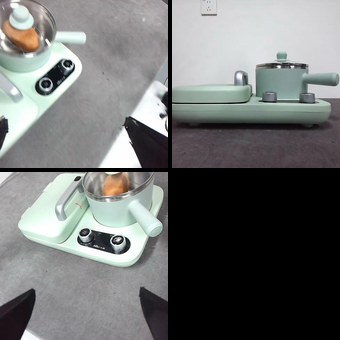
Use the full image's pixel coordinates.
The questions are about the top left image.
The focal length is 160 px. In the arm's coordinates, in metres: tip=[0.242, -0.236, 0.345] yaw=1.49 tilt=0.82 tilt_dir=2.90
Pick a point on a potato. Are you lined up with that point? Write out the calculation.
Potato: pixel (21, 36)
Where the gripper would land if lowered straight down: (47, 148)
Error right in the image: about -0.074 m
Error up in the image: about 0.215 m
Image right, in the arm's axes = (cos(yaw), sin(yaw)) = (cos(1.49), sin(1.49)) = (0.081, 0.997)
Image up, in the arm's axes = (-sin(yaw), cos(yaw)) = (-0.997, 0.081)
Move = error right * image right + error up * image up = -0.074 * (0.081, 0.997) + 0.215 * (-0.997, 0.081) = (-0.220, -0.056) m
Goal = tip + move = (0.242, -0.236) + (-0.220, -0.056) = (0.022, -0.292) m
Distance to move = sqrt((-0.220)^2 + (-0.056)^2) = 0.227 m
Lined up (within 0.02 m)? 0.227 >= 0.02, so no
